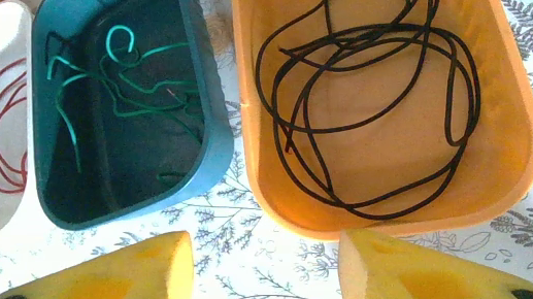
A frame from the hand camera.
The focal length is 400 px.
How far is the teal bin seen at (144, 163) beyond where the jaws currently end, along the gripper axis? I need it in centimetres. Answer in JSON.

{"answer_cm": 23.5}

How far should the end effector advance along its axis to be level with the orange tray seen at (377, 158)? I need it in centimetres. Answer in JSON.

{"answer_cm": 16.9}

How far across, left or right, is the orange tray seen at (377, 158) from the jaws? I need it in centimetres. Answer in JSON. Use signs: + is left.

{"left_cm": -8.3}

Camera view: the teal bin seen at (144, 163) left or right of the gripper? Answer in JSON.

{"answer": "left"}

